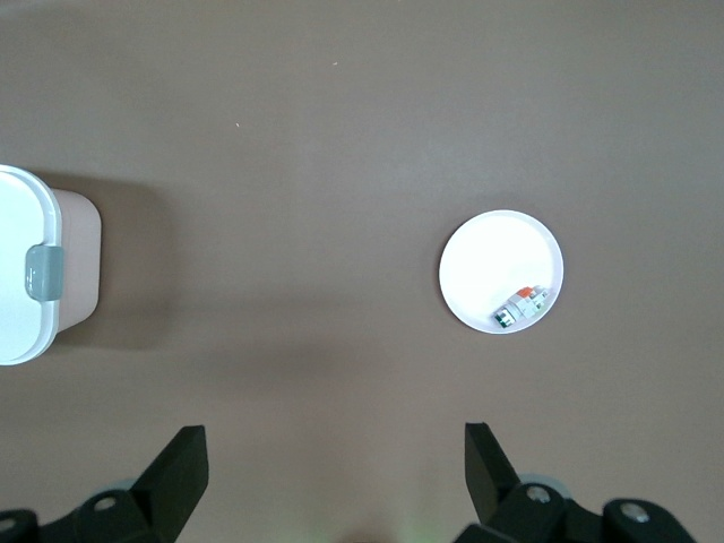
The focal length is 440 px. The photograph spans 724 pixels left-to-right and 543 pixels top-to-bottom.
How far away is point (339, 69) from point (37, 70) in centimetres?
44.1

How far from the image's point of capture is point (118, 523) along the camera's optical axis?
97 mm

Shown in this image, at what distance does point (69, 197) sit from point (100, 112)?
0.473 ft

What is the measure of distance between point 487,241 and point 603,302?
0.680 feet

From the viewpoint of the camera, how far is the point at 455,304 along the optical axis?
0.659 meters

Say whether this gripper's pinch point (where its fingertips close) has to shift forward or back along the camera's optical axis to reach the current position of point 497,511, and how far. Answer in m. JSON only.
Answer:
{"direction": "back", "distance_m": 0.062}

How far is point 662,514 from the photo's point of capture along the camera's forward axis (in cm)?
9.7

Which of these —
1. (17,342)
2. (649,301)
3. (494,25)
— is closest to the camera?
(17,342)

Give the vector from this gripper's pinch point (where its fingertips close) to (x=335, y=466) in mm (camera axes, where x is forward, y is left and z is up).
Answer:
(536, 36, -251)

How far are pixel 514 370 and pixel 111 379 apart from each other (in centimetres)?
63.3

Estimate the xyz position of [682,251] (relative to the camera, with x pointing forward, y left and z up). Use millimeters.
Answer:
(660, -484, 33)

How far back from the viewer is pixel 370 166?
0.648 meters

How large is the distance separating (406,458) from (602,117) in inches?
23.65

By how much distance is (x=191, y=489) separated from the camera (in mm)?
137

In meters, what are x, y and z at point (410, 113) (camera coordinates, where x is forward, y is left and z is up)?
(0.639, -0.066, 0.234)

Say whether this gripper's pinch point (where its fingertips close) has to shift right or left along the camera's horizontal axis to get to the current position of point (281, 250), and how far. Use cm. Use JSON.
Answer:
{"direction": "left", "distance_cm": 11.5}

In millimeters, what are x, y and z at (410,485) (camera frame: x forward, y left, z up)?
(704, -73, -344)

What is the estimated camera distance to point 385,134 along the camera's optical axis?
643 millimetres

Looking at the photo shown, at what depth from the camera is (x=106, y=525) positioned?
0.096m

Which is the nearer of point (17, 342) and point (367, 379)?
point (17, 342)

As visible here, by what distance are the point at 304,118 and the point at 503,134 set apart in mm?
293

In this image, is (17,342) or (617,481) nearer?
(17,342)

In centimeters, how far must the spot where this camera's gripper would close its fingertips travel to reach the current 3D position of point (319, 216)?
51.6

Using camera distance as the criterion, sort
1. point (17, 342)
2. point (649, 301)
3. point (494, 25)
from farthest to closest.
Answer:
point (649, 301) > point (494, 25) > point (17, 342)

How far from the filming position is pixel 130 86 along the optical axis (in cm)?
63.6

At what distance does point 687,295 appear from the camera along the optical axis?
667 millimetres
